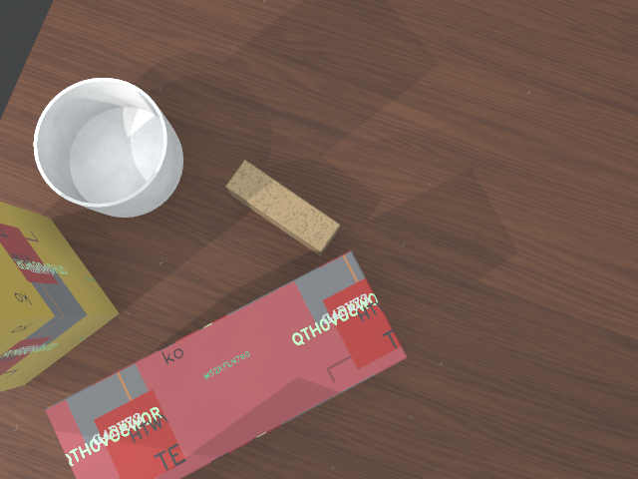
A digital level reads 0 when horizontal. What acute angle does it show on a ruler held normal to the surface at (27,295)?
0 deg
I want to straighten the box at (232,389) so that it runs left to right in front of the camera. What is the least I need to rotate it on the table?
27 deg
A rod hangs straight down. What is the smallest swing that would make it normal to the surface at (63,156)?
88 deg
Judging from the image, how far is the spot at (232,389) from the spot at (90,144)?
0.23 metres
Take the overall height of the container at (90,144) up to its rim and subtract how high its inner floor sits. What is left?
0.05 metres
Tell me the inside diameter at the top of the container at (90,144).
0.08 metres
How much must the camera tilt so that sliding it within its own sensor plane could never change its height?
7 deg
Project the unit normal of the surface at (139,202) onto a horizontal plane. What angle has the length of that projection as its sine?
89 deg
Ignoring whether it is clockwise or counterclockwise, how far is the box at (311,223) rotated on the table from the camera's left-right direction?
34 deg
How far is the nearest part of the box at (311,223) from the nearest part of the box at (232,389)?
0.01 metres
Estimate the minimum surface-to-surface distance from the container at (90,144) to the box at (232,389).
0.10 metres
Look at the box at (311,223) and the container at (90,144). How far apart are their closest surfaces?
0.04 metres
